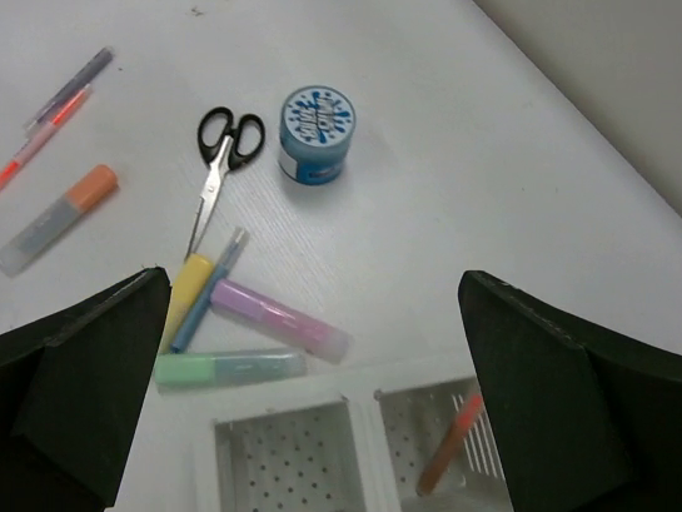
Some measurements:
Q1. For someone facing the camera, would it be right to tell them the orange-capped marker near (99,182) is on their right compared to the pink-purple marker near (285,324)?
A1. Yes

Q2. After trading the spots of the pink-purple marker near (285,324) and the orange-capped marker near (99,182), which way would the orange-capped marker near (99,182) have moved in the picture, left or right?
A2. Right

